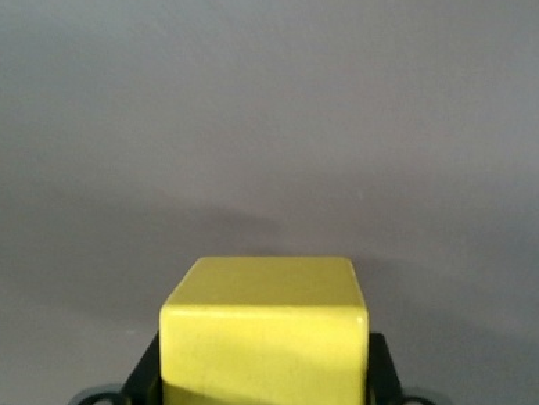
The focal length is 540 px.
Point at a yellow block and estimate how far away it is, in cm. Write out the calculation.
Pixel: (261, 334)
Endpoints: (162, 377), (365, 377)
Size in the image = 365 − 162 = 203 px
Actual size ≈ 5.0 cm
Distance from the camera = focal length × actual size / size in the image = 540 × 5.0 / 203 = 13.3 cm
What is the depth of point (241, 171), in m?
0.217
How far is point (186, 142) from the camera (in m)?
0.216
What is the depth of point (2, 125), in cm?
21.7
